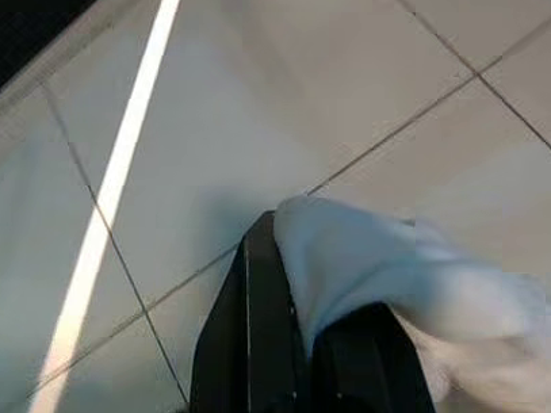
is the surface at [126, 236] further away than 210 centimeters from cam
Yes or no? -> No
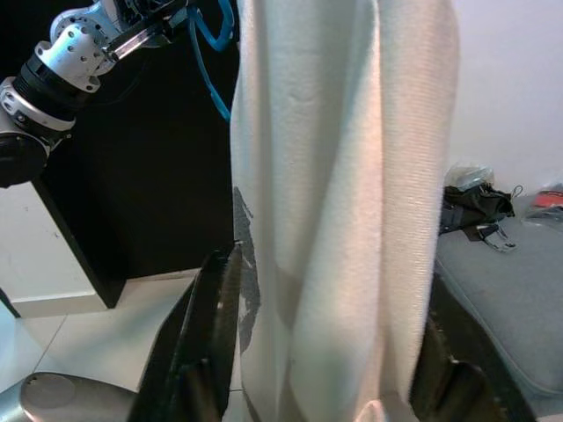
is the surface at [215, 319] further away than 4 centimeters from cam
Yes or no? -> Yes
